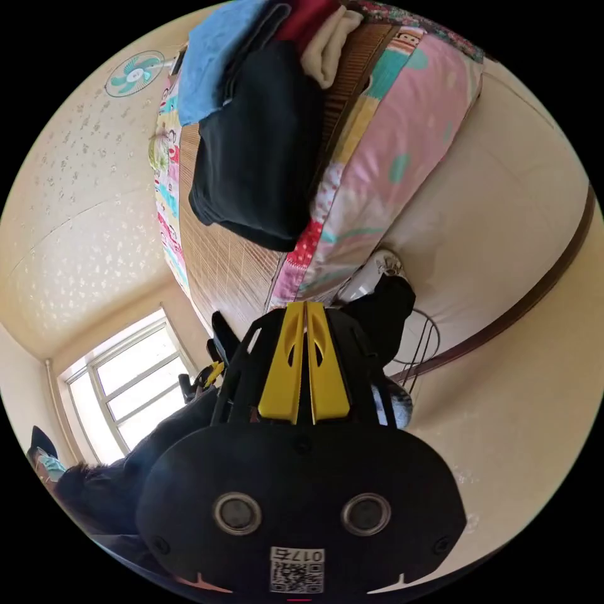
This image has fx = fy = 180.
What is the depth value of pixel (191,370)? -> 1816 millimeters
